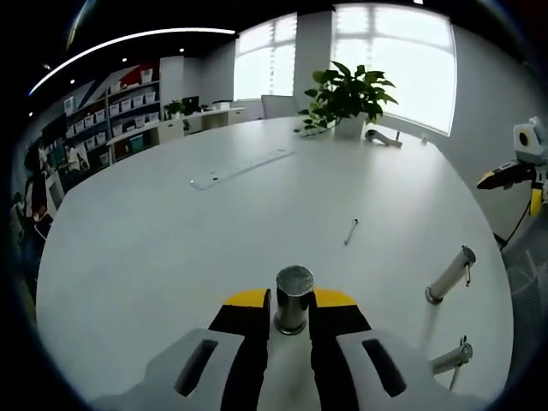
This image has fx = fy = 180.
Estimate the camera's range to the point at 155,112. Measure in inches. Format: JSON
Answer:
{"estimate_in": 128.8}
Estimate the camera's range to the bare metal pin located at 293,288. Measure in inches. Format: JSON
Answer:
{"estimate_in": 3.4}
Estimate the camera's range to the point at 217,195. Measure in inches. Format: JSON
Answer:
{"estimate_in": 11.0}
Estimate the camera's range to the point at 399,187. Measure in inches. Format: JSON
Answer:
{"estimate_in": 13.2}
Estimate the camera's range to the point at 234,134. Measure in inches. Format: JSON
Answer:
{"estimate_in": 27.0}
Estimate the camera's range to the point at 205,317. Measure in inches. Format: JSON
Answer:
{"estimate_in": 4.8}
